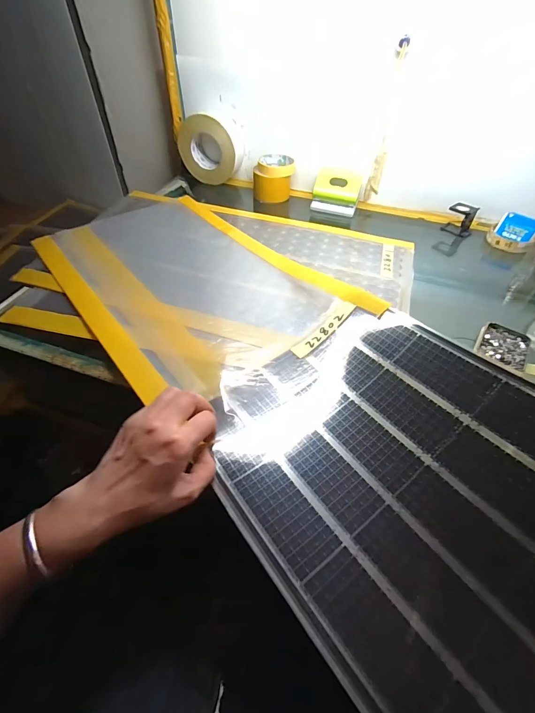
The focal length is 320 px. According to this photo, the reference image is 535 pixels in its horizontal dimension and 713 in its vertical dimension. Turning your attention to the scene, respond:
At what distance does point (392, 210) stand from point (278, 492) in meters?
0.721

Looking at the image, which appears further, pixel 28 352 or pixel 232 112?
pixel 232 112

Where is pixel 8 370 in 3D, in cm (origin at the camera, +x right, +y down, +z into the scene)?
(-49.0, 2.7, 60.1)

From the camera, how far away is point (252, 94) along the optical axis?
29.18 inches

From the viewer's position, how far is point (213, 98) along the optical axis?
727mm

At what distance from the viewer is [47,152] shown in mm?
1070

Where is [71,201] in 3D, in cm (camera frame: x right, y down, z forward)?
(-68.8, -54.2, 111.4)

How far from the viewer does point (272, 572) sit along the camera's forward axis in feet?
0.830

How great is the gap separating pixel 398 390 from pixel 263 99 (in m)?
0.760

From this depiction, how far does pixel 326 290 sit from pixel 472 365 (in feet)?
0.769

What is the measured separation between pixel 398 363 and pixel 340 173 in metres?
0.523

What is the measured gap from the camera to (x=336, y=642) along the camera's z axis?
0.224 metres

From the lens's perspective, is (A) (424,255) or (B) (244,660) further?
(A) (424,255)

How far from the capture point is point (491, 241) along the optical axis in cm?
66.2

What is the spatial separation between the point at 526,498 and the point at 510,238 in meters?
0.582

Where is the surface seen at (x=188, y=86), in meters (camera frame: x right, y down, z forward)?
(-0.178, -0.609, 0.716)

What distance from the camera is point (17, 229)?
3.235 feet

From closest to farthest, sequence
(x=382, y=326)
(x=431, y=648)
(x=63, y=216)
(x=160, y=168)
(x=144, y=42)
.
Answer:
(x=431, y=648)
(x=382, y=326)
(x=144, y=42)
(x=160, y=168)
(x=63, y=216)

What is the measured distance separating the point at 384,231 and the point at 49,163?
1.134 metres

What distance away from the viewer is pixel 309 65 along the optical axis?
0.738m

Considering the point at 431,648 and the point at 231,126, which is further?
the point at 231,126

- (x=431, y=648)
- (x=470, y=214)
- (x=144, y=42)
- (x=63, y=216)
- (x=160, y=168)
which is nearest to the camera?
(x=431, y=648)

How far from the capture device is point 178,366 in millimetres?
410
